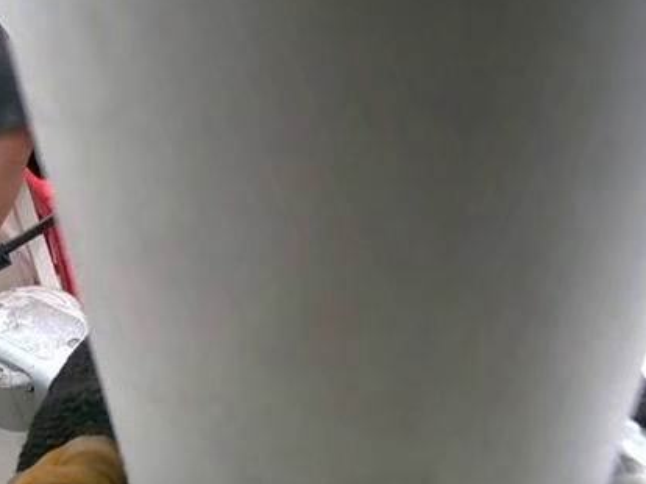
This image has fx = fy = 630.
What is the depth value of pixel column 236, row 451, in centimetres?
About 5.6 cm.
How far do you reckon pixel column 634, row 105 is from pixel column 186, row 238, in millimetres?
About 34 mm.
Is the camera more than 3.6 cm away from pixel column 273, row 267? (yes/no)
Yes.
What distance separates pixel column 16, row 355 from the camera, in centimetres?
About 24.6 cm.
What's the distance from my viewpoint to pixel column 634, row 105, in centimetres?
About 4.6 cm.
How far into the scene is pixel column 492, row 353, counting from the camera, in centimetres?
About 5.2 cm.
